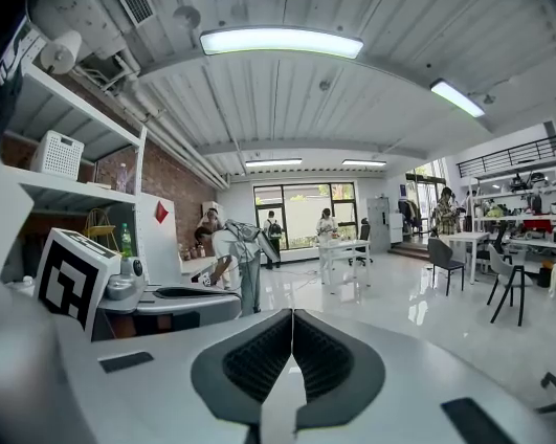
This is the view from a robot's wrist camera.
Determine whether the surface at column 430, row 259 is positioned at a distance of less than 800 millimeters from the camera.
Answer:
No
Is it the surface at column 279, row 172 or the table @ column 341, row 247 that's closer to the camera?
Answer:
Closer: the table @ column 341, row 247
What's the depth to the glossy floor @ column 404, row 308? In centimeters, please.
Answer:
It's 145.2 centimeters away.
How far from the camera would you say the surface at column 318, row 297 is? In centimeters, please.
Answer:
Roughly 225.8 centimeters from the viewpoint.
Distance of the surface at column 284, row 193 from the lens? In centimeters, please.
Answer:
Depth: 474.7 centimeters.
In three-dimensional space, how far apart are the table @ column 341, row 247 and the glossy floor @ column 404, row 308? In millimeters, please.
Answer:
Looks like 1264 millimeters.
